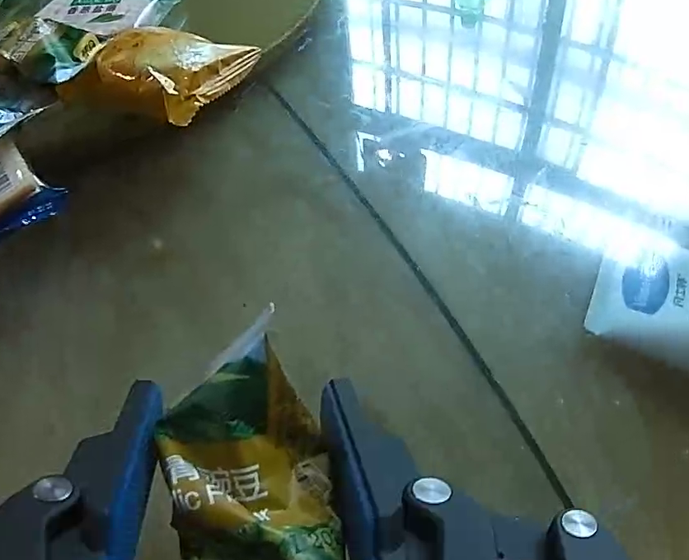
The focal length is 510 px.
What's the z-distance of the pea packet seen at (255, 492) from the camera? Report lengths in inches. 3.4 inches
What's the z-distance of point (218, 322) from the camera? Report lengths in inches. 7.0 inches
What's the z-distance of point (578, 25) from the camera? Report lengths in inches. 10.4 inches
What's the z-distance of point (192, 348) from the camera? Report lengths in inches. 6.8 inches
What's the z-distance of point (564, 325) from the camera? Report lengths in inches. 6.5 inches
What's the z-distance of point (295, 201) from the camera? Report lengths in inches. 8.1 inches
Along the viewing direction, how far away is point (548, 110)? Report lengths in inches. 8.8 inches
